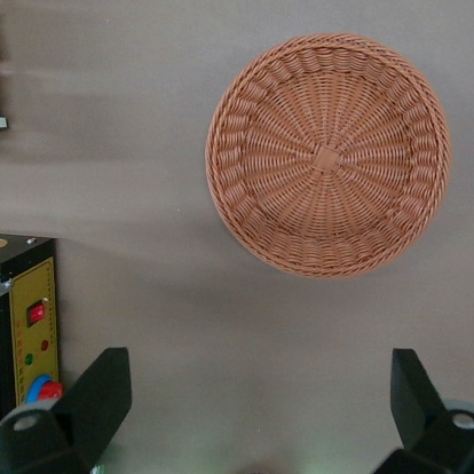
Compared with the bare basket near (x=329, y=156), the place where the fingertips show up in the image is lower.
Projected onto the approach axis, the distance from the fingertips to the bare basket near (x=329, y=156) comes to 0.43 metres.
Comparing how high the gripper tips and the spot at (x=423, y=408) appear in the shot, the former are higher.
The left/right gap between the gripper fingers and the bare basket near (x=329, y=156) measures 0.06 metres to the right.
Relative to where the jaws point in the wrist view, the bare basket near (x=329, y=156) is 0.06 metres up.
